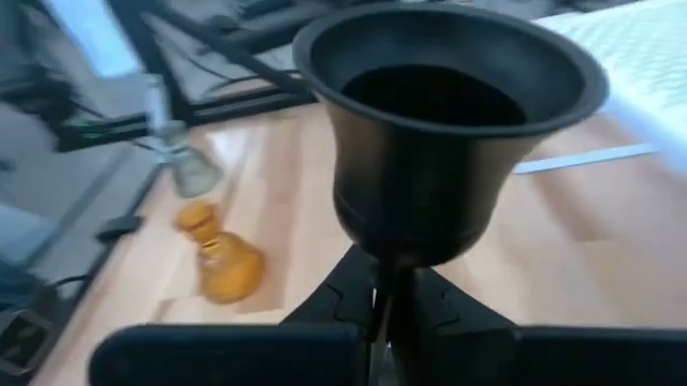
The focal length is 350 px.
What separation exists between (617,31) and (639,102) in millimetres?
105

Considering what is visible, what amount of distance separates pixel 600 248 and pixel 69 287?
529mm

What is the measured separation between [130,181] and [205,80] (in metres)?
0.285

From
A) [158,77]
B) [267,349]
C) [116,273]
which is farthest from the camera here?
[158,77]

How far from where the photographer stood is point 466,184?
0.197 ft

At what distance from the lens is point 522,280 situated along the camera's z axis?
288mm

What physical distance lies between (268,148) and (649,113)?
17.58 inches

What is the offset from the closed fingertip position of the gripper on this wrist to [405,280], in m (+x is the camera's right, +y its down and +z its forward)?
(0.003, 0.000, -0.032)

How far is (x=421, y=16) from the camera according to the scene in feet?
0.257

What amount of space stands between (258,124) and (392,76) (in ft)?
1.793

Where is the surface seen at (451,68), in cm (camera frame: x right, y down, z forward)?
(2.5, -3.0, 8.2)

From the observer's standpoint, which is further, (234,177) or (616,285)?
(234,177)

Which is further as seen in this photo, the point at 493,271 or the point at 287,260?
the point at 287,260

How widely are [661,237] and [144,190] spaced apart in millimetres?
605

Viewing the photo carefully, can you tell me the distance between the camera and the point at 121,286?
376mm

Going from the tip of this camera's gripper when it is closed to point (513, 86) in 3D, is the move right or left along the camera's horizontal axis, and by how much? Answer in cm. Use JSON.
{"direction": "right", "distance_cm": 2.6}

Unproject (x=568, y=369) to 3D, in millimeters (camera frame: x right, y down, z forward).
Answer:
(24, 18, 37)

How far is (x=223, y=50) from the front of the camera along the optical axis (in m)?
0.570

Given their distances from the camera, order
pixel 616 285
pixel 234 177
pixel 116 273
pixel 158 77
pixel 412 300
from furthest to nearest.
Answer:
pixel 158 77
pixel 234 177
pixel 116 273
pixel 616 285
pixel 412 300

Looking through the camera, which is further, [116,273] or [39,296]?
[116,273]

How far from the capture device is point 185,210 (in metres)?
0.303

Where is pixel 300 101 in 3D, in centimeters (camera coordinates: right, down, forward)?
(-7.9, -16.8, 61.5)

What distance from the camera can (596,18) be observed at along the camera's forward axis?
0.907 ft

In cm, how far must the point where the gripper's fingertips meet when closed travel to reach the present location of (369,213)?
4.3

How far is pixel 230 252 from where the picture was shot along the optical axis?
0.328m

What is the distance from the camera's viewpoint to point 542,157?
39.2 centimetres

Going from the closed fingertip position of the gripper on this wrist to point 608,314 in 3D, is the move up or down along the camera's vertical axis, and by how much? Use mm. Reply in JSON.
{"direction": "down", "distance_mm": 69}
